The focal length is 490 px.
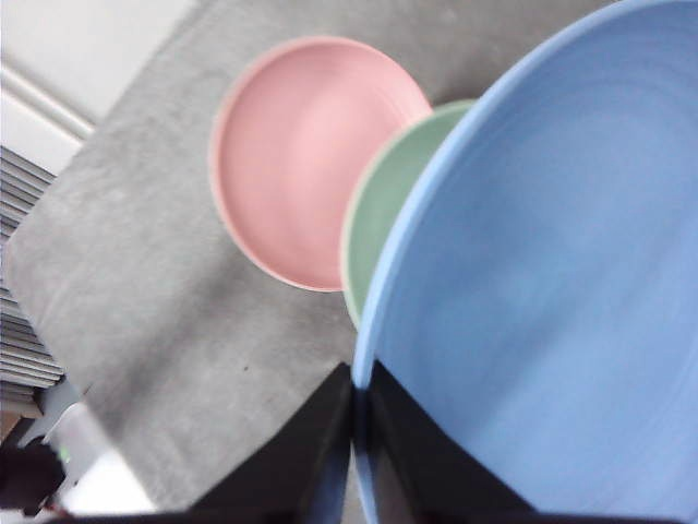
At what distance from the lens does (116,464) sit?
49.7 centimetres

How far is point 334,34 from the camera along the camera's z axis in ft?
1.952

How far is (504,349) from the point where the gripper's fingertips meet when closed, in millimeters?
56

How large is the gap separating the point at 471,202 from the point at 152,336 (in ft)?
1.620

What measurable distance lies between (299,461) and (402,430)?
0.019 meters

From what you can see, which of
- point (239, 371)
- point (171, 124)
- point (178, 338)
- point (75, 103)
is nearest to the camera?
point (239, 371)

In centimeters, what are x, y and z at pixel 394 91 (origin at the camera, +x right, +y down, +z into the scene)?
(3.0, -13.9, 40.3)

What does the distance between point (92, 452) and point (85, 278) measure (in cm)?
21.7

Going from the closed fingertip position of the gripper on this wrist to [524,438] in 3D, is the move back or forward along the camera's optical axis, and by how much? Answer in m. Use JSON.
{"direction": "forward", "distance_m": 0.039}

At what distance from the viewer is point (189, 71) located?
69.6 cm

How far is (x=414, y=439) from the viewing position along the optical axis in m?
0.084

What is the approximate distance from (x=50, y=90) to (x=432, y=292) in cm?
138.7

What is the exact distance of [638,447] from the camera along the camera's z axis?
0.183m

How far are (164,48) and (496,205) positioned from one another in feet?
2.485

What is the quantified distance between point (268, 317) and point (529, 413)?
0.357 metres

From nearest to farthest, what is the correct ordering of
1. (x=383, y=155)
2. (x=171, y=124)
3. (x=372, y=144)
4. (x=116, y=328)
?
(x=383, y=155) → (x=372, y=144) → (x=116, y=328) → (x=171, y=124)

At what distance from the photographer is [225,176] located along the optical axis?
1.289 ft

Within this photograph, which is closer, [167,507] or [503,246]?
[503,246]

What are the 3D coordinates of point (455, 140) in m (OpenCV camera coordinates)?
(0.020, -0.025, 0.102)

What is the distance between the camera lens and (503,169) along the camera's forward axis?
0.131 meters

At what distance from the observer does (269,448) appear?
0.269 ft

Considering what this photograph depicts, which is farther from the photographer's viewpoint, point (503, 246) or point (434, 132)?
point (434, 132)

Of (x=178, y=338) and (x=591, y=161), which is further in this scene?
(x=178, y=338)

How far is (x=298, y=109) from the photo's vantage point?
411 mm

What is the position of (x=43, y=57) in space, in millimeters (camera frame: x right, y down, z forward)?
(-714, -461, 1116)

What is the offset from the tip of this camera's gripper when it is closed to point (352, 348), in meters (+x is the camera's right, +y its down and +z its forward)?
(-0.005, 0.049, 0.315)

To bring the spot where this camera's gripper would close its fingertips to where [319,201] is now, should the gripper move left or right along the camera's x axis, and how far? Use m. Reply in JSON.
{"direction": "left", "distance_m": 0.035}
